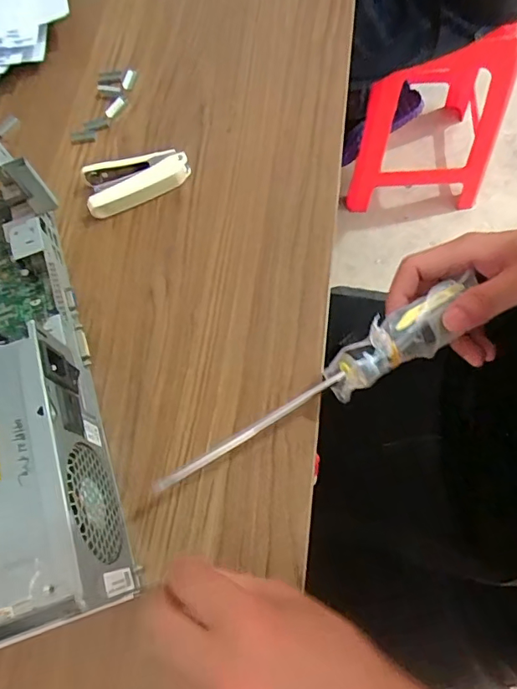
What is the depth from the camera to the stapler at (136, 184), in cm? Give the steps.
Edges: (85, 184), (189, 164)
Actual size across the view: about 9.0 cm
Size in pixels = sqrt((189 - 85)^2 + (184 - 164)^2) = 106 px
Focal length: about 490 px
Distance = focal length * actual size / size in pixels = 490 * 9.0 / 106 = 41.6 cm
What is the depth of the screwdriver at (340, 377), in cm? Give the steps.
Edges: (155, 486), (447, 329)
Actual size across the view: about 21.7 cm
Size in pixels = sqrt((447 - 155)^2 + (486 - 329)^2) = 332 px
Distance = focal length * actual size / size in pixels = 490 * 21.7 / 332 = 32.0 cm
